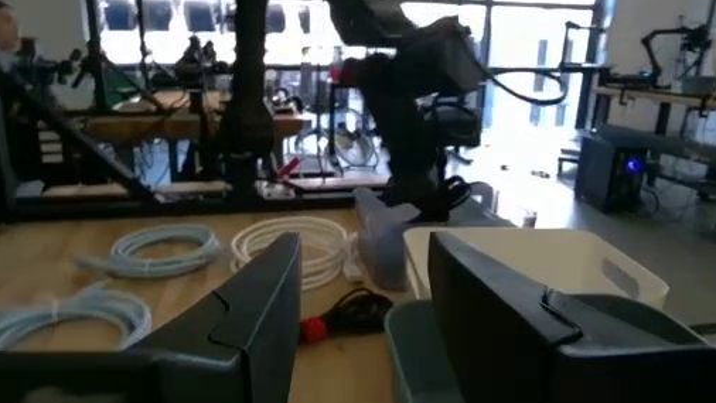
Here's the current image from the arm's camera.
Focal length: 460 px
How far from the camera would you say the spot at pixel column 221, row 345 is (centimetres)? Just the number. 5.8
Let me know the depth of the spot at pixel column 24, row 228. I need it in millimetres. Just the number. 636
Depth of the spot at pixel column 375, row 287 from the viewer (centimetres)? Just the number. 52.2
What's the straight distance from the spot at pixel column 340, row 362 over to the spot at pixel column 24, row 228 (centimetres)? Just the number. 53.5
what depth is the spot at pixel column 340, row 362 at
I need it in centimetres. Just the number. 39.4
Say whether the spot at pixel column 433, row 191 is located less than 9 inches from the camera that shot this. No.
